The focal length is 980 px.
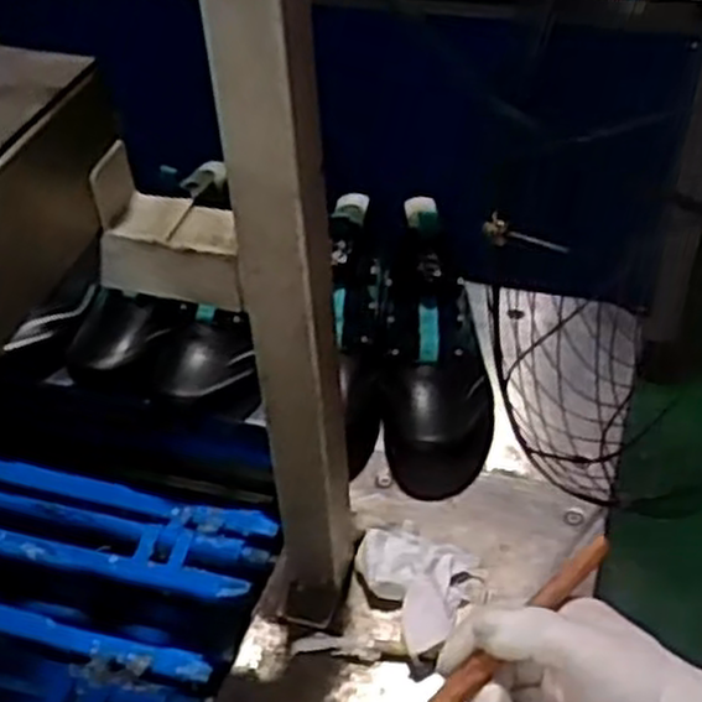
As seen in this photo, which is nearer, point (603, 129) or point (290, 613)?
point (290, 613)

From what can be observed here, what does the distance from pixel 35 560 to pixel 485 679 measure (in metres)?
0.55

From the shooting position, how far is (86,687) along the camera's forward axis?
0.72m

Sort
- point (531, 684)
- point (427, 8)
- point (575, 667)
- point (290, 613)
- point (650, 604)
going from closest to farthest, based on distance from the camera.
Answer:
point (575, 667) → point (531, 684) → point (290, 613) → point (650, 604) → point (427, 8)

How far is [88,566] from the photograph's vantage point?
0.84 metres

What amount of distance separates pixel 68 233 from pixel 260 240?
0.12m

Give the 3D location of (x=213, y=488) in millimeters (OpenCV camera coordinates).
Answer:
(-157, 158, 1118)

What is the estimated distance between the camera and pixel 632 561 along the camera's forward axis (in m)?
1.39

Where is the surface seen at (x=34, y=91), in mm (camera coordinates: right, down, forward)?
(-157, -127, 508)

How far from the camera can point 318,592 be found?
0.72 metres

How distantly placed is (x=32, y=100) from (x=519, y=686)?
36.6 cm

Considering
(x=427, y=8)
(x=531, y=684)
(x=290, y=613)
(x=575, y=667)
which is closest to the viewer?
(x=575, y=667)

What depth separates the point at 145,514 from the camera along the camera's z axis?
0.88 meters

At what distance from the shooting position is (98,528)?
2.820ft

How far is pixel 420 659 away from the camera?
0.67 m

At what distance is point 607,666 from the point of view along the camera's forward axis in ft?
1.29

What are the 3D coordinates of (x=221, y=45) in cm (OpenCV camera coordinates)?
(-5.9, -13.8, 46.6)

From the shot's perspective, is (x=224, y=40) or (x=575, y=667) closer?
(x=575, y=667)

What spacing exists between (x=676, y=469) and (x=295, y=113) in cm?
57.6

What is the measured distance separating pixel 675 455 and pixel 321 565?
381 millimetres

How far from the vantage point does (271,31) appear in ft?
1.51

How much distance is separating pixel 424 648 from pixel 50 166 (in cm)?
39.2

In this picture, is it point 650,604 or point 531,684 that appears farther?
point 650,604
